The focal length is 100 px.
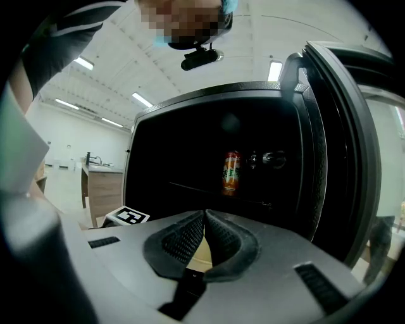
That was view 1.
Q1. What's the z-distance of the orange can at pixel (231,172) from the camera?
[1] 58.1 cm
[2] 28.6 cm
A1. 2

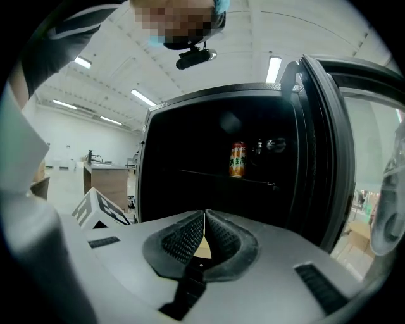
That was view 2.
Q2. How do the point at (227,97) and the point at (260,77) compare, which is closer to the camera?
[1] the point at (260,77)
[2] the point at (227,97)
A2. 2

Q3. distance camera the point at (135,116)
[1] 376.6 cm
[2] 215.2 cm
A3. 1

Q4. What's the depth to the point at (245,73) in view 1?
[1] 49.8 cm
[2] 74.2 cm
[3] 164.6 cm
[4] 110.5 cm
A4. 3

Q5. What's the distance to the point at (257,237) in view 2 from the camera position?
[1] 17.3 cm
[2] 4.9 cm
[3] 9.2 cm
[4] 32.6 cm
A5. 2

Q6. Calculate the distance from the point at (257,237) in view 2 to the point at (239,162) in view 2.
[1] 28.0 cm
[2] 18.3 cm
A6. 1

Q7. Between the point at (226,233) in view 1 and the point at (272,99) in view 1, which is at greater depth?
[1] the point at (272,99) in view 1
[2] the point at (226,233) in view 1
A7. 1

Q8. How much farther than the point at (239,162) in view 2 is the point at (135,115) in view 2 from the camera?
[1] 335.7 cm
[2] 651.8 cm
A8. 1

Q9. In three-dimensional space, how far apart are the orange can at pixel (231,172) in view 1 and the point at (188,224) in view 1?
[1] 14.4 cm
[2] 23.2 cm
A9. 2

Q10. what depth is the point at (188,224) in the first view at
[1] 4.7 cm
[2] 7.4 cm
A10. 2

